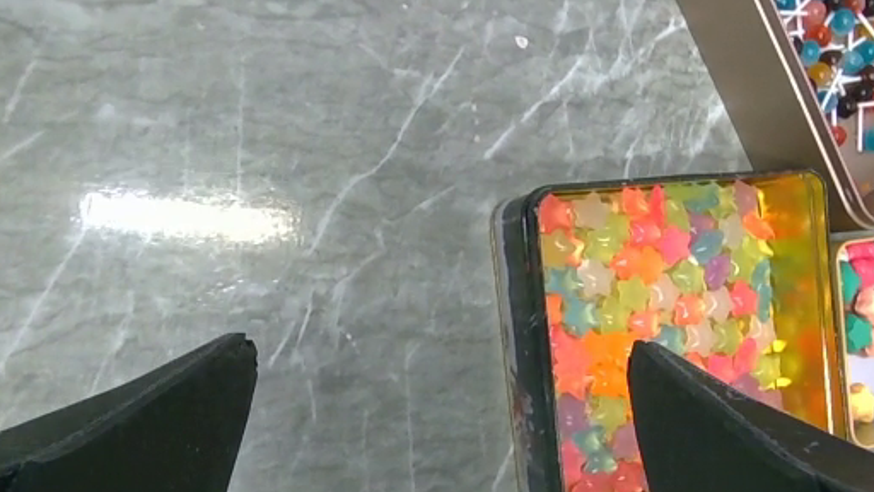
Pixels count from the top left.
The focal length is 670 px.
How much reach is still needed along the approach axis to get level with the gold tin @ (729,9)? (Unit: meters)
It's 0.258 meters.

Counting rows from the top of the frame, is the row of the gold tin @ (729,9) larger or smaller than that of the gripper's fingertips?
The row number is smaller for the gold tin @ (729,9).

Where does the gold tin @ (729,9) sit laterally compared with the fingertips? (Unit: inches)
Approximately 5.7 inches to the right.

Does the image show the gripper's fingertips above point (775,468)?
Yes.

